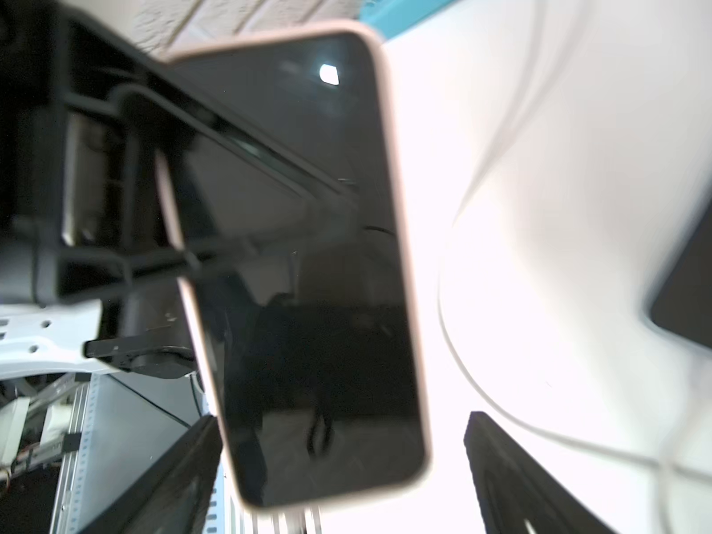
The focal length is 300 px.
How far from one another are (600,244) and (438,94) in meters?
0.200

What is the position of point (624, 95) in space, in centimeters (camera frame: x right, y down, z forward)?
(19.4, -11.5, 22.2)

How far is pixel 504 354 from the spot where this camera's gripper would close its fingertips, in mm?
167

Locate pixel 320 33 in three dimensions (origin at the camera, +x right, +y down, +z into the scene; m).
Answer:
(-0.009, -0.054, 0.073)

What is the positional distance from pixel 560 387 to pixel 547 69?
0.778 ft

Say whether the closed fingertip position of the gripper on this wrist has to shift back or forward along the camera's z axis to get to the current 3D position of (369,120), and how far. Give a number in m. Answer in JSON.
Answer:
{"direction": "back", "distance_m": 0.019}

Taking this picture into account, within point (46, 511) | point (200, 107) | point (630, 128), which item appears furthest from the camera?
point (46, 511)

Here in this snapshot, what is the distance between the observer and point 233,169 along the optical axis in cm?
7.2

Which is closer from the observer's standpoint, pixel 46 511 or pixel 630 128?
pixel 630 128

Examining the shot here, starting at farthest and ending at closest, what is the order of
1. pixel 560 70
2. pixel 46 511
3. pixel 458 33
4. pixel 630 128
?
pixel 46 511 > pixel 458 33 > pixel 560 70 > pixel 630 128

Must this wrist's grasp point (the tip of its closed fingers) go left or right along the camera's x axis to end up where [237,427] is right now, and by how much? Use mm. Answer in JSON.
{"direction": "left", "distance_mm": 32}

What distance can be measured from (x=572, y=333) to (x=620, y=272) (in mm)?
46

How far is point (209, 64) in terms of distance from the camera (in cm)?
7.2

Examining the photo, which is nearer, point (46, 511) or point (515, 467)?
point (515, 467)

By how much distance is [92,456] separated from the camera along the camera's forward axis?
507 mm

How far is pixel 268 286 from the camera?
8.3 cm

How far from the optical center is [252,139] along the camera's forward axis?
0.236ft

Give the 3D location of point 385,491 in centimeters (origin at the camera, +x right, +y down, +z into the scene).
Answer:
(0.9, 6.5, 9.5)

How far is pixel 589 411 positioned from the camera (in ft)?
0.622

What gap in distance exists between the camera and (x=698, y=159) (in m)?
0.192

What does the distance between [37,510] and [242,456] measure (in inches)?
30.83

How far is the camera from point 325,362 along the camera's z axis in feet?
0.284

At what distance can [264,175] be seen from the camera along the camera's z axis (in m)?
0.074

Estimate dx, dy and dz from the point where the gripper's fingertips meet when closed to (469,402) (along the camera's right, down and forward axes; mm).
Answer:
(86, 44, 129)

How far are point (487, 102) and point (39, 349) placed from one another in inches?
15.68

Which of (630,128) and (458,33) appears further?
(458,33)

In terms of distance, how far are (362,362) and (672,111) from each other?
0.268 meters
